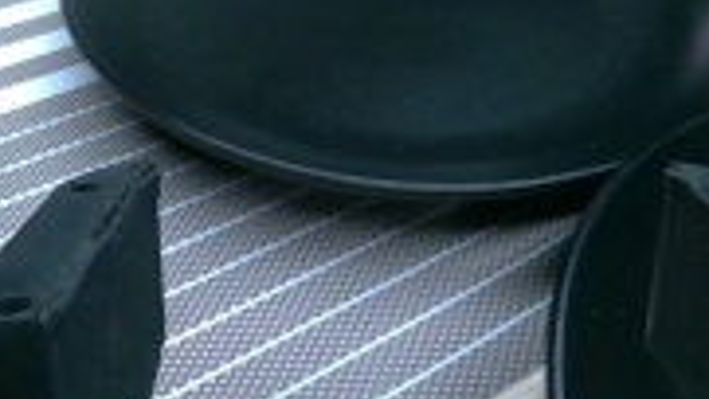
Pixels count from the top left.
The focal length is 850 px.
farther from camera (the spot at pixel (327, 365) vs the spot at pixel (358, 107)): The spot at pixel (358, 107)
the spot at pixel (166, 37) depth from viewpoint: 26 cm
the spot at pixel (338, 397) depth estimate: 18 cm
